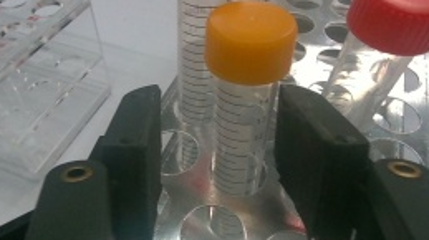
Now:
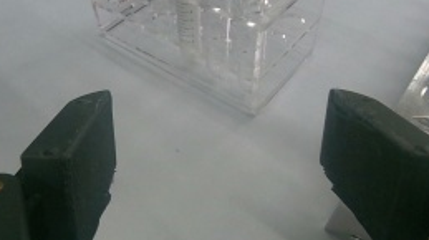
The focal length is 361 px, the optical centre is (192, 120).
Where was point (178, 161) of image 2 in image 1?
out of view
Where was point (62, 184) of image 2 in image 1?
on the gripper
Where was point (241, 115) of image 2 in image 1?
[24, 181]
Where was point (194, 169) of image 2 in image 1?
out of view
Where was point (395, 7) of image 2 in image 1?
hidden
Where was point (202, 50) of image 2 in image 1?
out of view
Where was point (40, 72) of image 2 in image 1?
out of view
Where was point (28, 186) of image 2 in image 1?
on the gripper
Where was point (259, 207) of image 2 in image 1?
out of view
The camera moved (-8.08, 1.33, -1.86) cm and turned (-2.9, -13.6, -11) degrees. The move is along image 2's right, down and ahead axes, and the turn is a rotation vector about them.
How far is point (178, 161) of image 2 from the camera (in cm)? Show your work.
In image 1: out of view, so can't triangulate
Depth by eye ≈ 21.7 cm
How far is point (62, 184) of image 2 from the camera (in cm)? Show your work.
In image 1: it moves with the camera, so can't triangulate
Depth by eye ≈ 7.2 cm
